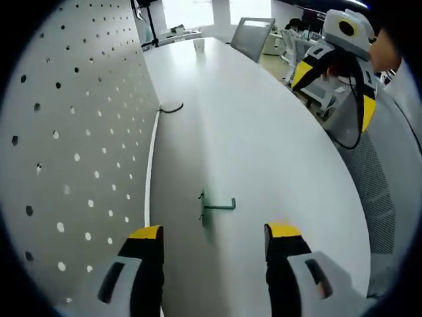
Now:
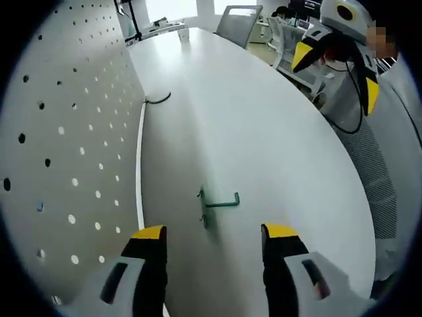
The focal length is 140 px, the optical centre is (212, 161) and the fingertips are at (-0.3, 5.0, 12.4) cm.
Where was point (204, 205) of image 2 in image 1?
[203, 206]
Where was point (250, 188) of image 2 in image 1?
[248, 194]
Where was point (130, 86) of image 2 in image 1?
[143, 93]
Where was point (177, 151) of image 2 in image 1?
[185, 158]
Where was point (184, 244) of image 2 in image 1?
[181, 245]
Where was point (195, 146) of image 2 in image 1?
[201, 152]
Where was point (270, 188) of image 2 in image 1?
[266, 196]
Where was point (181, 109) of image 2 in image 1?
[192, 119]
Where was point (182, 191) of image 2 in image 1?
[185, 195]
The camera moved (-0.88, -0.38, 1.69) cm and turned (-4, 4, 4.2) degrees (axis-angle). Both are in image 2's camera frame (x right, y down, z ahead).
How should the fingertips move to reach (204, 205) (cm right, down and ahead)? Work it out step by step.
In image 1: (203, 206)
Lens distortion: small
With the camera's turn undone = (203, 206) rotated by (4, -4, -4.2) degrees = (196, 197)
Disparity in x = 196 − 204 = -8 px, too small to triangulate
Estimated depth ≈ 15.0 cm
Right of the camera ≈ -0.9 cm
Down from the camera ≈ 4.9 cm
From the fingertips = (right, down, depth) − fingertips = (-0.9, 4.9, 15.0) − (-0.3, 5.0, 12.4) = (-0.6, -0.1, 2.6) cm
If I closed now, would that point be between the fingertips? no
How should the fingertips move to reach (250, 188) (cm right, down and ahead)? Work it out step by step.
In image 1: (248, 194)
Lens distortion: small
With the camera's turn undone = (248, 194) rotated by (4, -4, -4.2) degrees = (239, 181)
Disparity in x = 239 − 250 = -11 px
Pixels from centre = 239 − 212 = 27 px
Depth = (focal length × move right − pixels from centre × move ahead) / disparity = (140 × (-0.88) − 27 × 1.69) / (-11) = (-123.2 − 45.63) / (-11) = -168.83 / (-11) = 15.3 cm
Right of the camera ≈ 4.3 cm
Down from the camera ≈ 3.1 cm
From the fingertips = (right, down, depth) − fingertips = (4.3, 3.1, 15.3) − (-0.3, 5.0, 12.4) = (4.6, -1.9, 2.9) cm
If I closed now, would that point be between the fingertips? no
